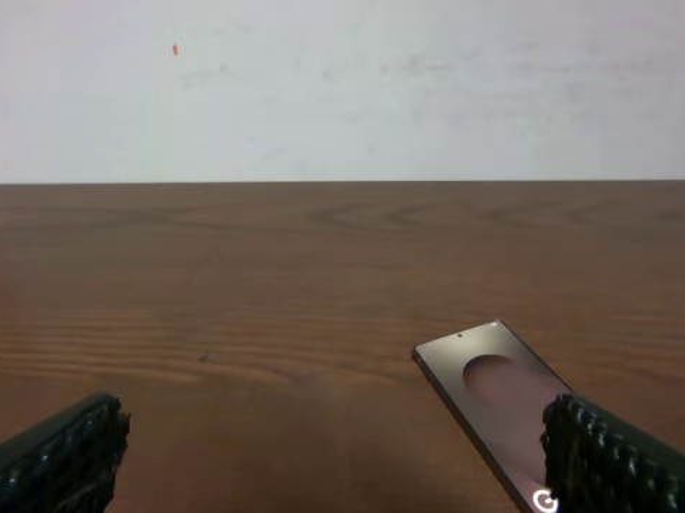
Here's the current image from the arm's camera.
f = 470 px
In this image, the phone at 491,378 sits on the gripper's right.
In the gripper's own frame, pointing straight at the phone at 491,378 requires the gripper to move down.
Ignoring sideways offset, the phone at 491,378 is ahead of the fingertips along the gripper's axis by 6.7 in.
